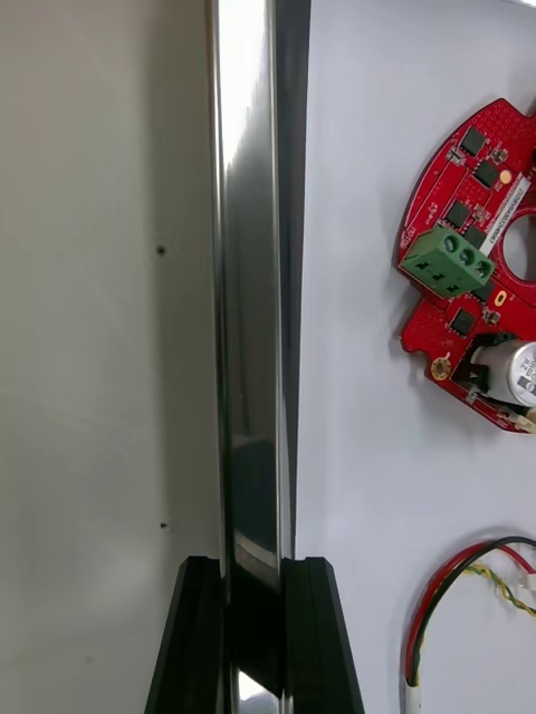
- Depth estimate for the point at x=28, y=485, please. [cm]
= 9.5
- Depth estimate for the point at x=42, y=317, please. [cm]
= 9.1
- Depth estimate for the point at x=396, y=586, please. [cm]
= 13.1
- Depth estimate for the point at x=421, y=515, please. [cm]
= 13.0
- Depth estimate for the point at x=63, y=111, please. [cm]
= 8.6
